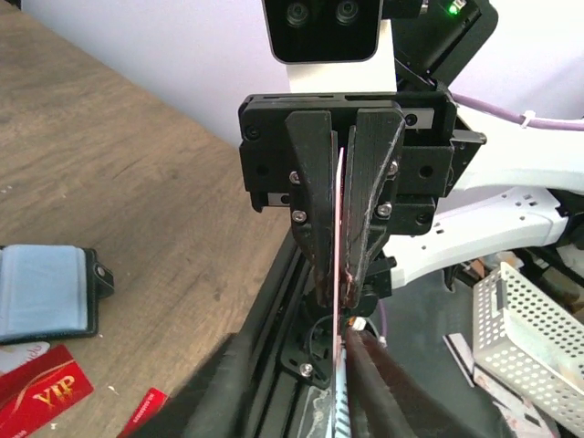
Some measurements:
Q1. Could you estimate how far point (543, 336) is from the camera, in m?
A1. 0.739 m, roughly.

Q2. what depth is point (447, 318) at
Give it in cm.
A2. 64.1 cm, roughly.

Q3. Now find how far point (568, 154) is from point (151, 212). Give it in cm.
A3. The distance is about 46.5 cm.

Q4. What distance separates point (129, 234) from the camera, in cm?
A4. Somewhere near 43.8 cm.

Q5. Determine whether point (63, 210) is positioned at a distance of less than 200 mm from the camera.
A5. no

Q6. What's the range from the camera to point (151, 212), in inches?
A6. I'd say 18.9 in.

